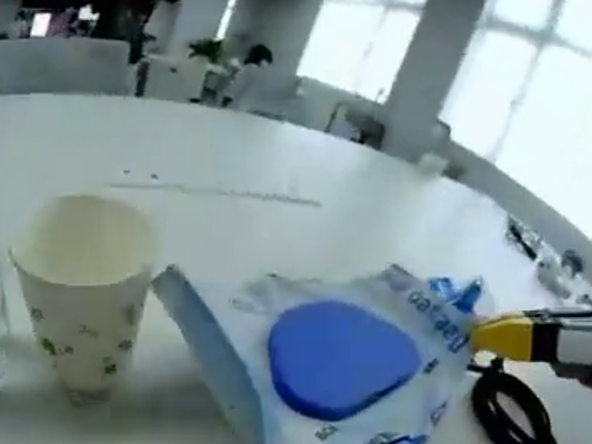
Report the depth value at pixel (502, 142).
about 2.24 m
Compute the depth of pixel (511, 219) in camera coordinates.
about 1.36 m
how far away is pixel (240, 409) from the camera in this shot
about 0.12 m
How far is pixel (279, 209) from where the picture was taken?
about 0.43 m
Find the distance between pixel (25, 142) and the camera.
about 0.40 m
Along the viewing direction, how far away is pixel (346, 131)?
about 3.17 m
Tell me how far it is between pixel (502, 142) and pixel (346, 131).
about 1.41 m
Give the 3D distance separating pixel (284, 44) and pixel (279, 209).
about 4.97 m
